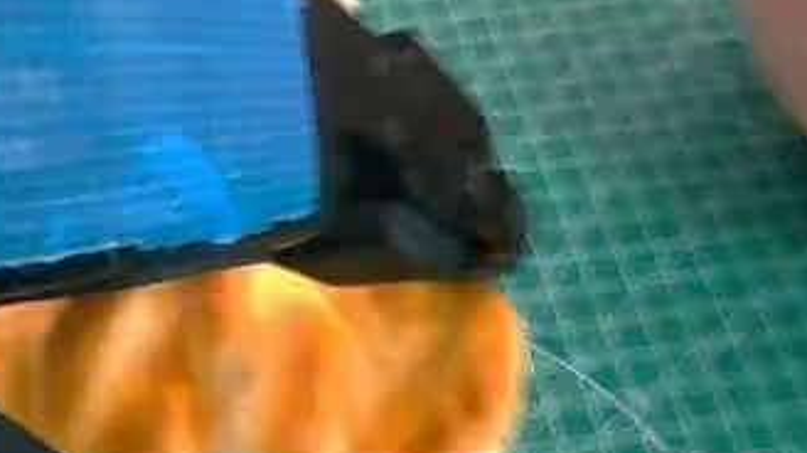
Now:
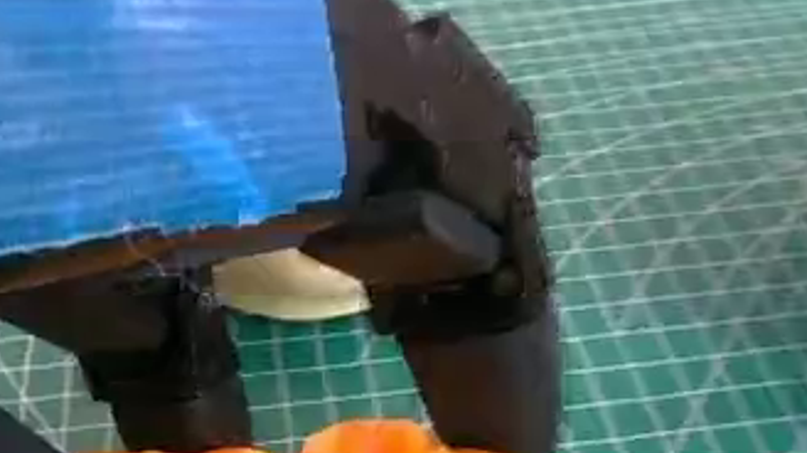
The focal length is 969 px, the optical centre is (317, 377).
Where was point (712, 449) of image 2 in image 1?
[580, 270]
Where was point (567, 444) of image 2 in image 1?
hidden
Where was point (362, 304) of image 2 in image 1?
hidden
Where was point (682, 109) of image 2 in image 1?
out of view
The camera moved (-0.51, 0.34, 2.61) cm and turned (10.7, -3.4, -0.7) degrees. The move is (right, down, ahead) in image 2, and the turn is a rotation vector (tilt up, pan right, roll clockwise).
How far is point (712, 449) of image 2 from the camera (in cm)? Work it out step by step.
In image 1: (580, 270)
Lens distortion: small
Corrected for the turn = (580, 270) rotated by (-10.7, 3.4, 0.7) degrees = (642, 455)
Shift in x = 642 − 712 = -70 px
Pixels from centre = 642 − 317 = 325 px
Depth = (focal length × move right − pixels from centre × move ahead) ÷ shift = (969 × (-0.51) − 325 × 2.61) ÷ (-70) = (-494.19 − 848.25) ÷ (-70) = -1342.44 ÷ (-70) = 19.2 cm
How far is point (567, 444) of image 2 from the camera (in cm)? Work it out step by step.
In image 1: hidden, so can't triangulate
Depth ≈ 19.9 cm
